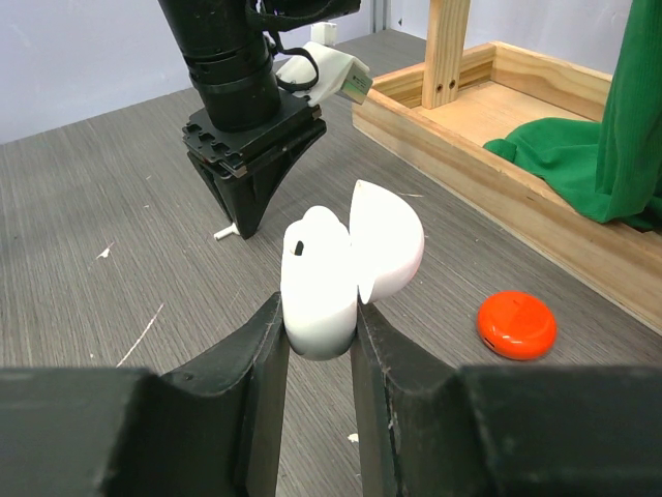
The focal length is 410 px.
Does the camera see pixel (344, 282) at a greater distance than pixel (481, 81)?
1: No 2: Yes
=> 1
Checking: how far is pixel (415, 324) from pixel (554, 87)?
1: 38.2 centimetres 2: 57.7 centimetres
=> 1
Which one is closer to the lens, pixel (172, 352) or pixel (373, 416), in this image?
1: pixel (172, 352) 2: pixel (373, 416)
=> 2
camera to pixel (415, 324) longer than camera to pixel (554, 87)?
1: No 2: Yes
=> 1
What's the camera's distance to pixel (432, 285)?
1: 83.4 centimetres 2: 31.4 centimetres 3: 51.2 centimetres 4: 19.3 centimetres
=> 2
